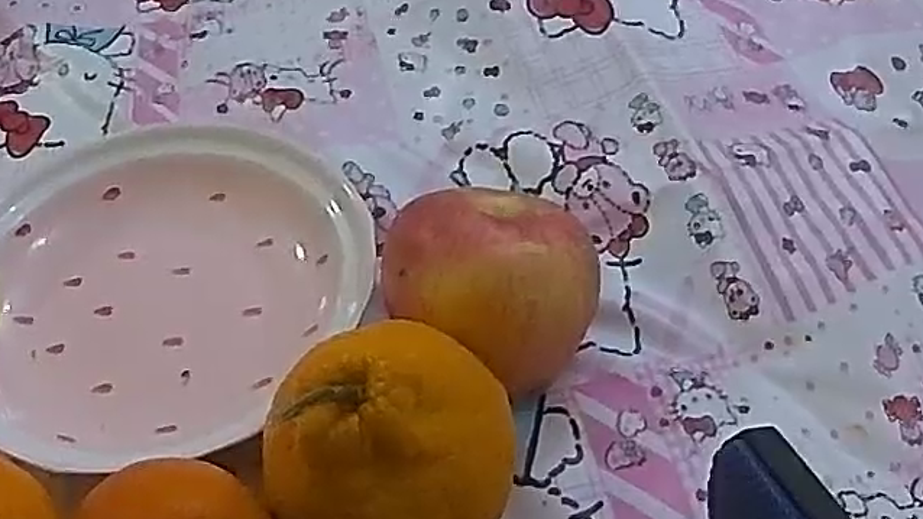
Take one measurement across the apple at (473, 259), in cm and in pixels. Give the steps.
Physical span ~ 8.2 cm
Endpoints: (400, 210), (584, 333)
Span in the image = sqrt((584 - 400)**2 + (333 - 210)**2) = 221 px
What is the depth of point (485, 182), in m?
0.421
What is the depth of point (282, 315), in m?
0.377
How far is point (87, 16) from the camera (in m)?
0.576
